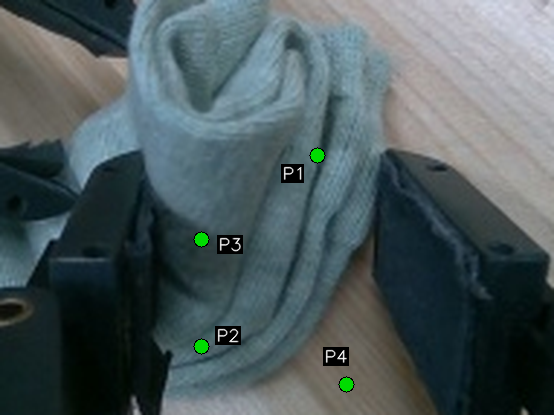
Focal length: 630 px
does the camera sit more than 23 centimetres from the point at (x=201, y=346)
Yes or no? no
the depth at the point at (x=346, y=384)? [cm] I'd estimate 11.2 centimetres.
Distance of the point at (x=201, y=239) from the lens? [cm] The point at (x=201, y=239) sits about 8.1 centimetres away.
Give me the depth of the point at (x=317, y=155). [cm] About 9.2 centimetres from the camera.
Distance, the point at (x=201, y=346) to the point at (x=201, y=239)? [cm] ~2.1 centimetres
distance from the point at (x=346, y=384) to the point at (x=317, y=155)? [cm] Somewhere around 4.4 centimetres.
